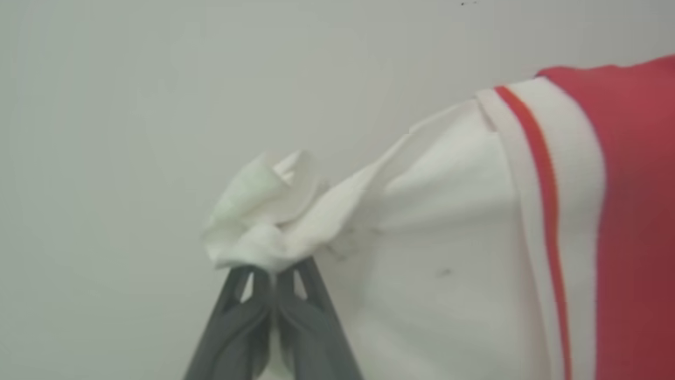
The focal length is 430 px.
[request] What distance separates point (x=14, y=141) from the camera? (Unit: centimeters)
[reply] Roughly 25.8cm.
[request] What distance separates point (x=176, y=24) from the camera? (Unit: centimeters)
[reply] Roughly 27.4cm.
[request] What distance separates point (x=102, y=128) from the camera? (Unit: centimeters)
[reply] Roughly 27.2cm.
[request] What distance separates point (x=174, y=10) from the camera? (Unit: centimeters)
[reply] Roughly 27.2cm.
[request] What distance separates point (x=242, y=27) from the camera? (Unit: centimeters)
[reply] Roughly 28.4cm.
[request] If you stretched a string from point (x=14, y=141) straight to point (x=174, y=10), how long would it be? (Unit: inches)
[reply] Somewhere around 5.3in.
